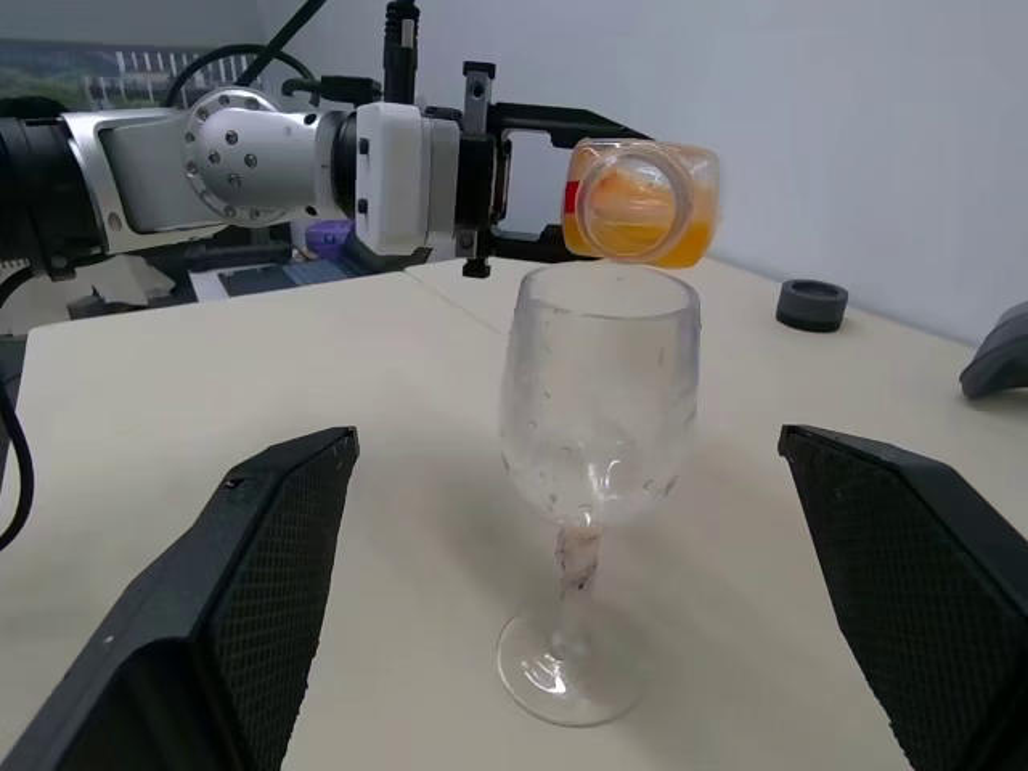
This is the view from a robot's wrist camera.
* **the drink observed depth:** 219 mm
* **the drink span across:** 56 mm
